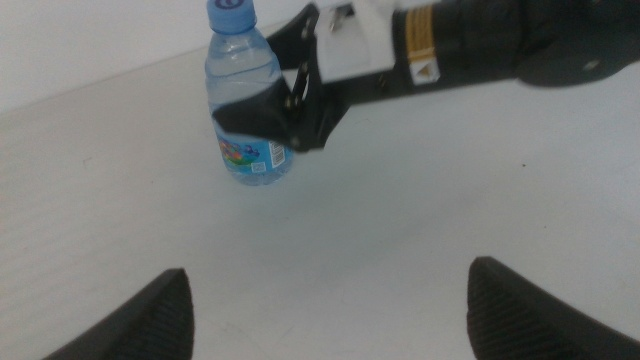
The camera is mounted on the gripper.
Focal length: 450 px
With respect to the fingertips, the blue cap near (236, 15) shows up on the left side of the frame.
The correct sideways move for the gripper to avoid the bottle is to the right.
